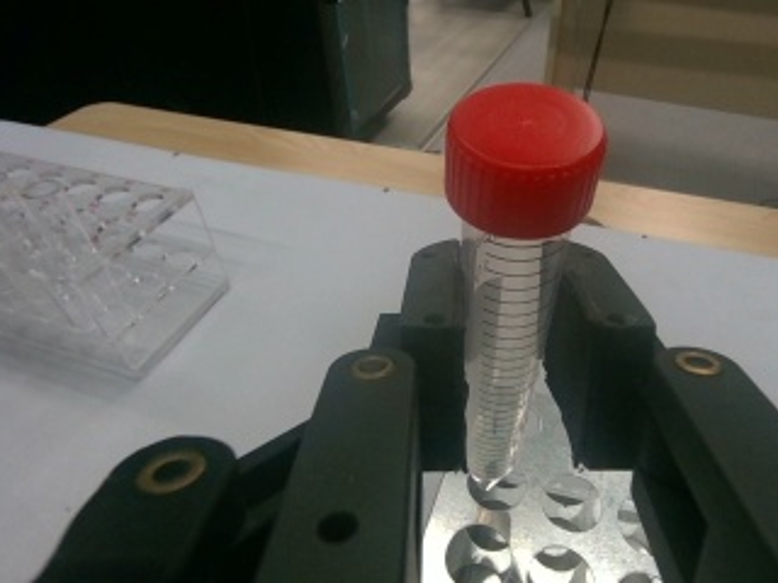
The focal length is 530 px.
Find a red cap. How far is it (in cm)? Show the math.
Pixel: (526, 137)
Edges: (446, 160), (601, 160)
Span in pixels = 601 - 446 = 155 px
Real span ≈ 1.8 cm
Depth = focal length · real span / span in pixels = 530 · 1.8 / 155 = 6.2 cm
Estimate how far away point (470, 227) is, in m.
0.072
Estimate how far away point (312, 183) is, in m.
0.430
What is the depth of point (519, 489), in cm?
16.3
